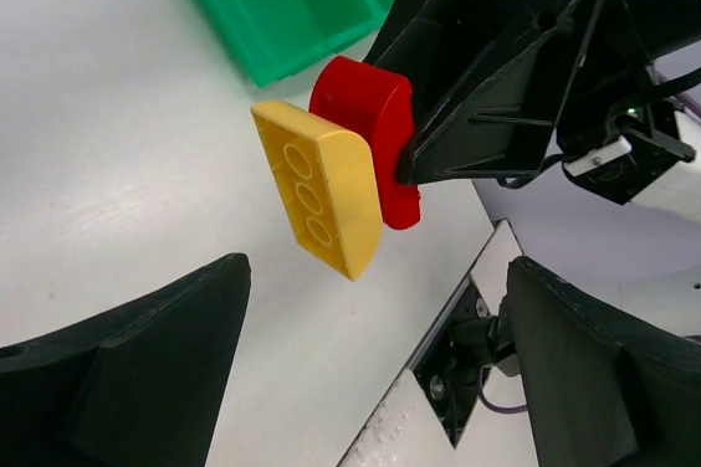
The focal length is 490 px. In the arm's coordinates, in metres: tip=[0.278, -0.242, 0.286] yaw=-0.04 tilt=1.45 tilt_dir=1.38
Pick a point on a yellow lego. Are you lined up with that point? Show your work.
Yellow lego: at (315, 188)
Going straight down, the gripper lands at: (59, 364)
Error right in the picture: about -0.021 m (measured parallel to the ground, though from here the point appears right of the landing spot)
Error up in the picture: about 0.020 m
Picture right, in the arm's axes = (cos(yaw), sin(yaw)) = (cos(-0.04), sin(-0.04)) = (0.999, -0.040)
Picture up, in the arm's axes = (-sin(yaw), cos(yaw)) = (0.040, 0.999)
Move = error right * picture right + error up * picture up = -0.021 * (0.999, -0.040) + 0.020 * (0.040, 0.999) = (-0.020, 0.021) m
Goal = tip + move = (0.278, -0.242) + (-0.020, 0.021) = (0.258, -0.221) m
Length of the move = sqrt((-0.020)^2 + 0.021^2) = 0.029 m
Lined up (within 0.02 m)? 0.029 >= 0.02, so no
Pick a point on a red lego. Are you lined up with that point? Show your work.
Red lego: at (368, 131)
Going straight down, the gripper lands at: (59, 364)
Error right in the picture: about -0.016 m (measured parallel to the ground, though from here the point appears right of the landing spot)
Error up in the picture: about 0.036 m
Picture right, in the arm's axes = (cos(yaw), sin(yaw)) = (cos(-0.04), sin(-0.04)) = (0.999, -0.040)
Picture up, in the arm's axes = (-sin(yaw), cos(yaw)) = (0.040, 0.999)
Move = error right * picture right + error up * picture up = -0.016 * (0.999, -0.040) + 0.036 * (0.040, 0.999) = (-0.015, 0.037) m
Goal = tip + move = (0.278, -0.242) + (-0.015, 0.037) = (0.263, -0.205) m
Length of the move = sqrt((-0.015)^2 + 0.037^2) = 0.040 m
Lined up (within 0.02 m)? 0.040 >= 0.02, so no
